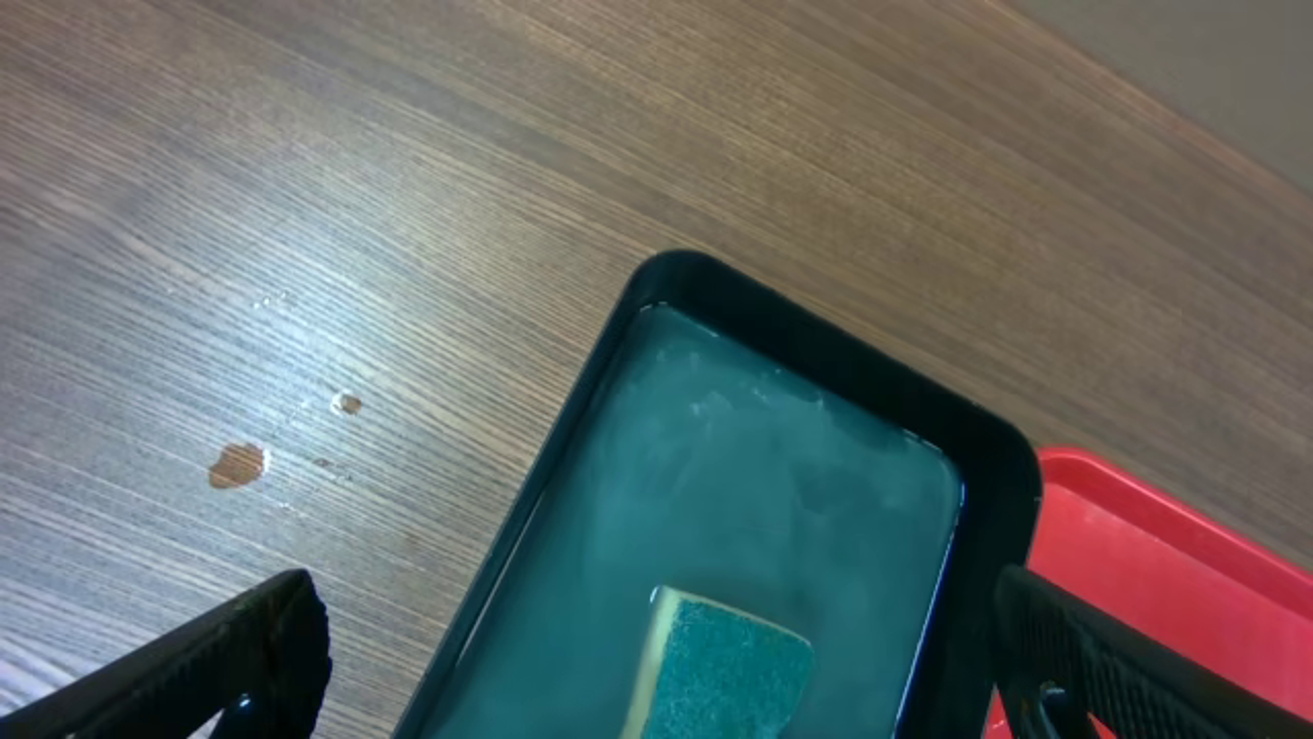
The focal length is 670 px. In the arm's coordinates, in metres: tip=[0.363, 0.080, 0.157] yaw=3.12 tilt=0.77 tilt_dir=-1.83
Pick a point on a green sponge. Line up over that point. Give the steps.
Green sponge: at (727, 664)
Where the gripper would land: (556, 579)
Offset right in the image ≈ 0.058 m
Offset up in the image ≈ -0.028 m
Image right, in the arm's axes = (cos(yaw), sin(yaw)) = (cos(3.12), sin(3.12)) = (-1.000, 0.022)
Image up, in the arm's axes = (-sin(yaw), cos(yaw)) = (-0.022, -1.000)
Move = offset right * image right + offset up * image up = 0.058 * (-1.000, 0.022) + (-0.028) * (-0.022, -1.000) = (-0.057, 0.029) m
Goal = tip + move = (0.363, 0.080) + (-0.057, 0.029) = (0.306, 0.109) m
Distance to move = sqrt((-0.057)^2 + 0.029^2) = 0.064 m
Already lined up (within 0.02 m)? 0.064 >= 0.02, so no
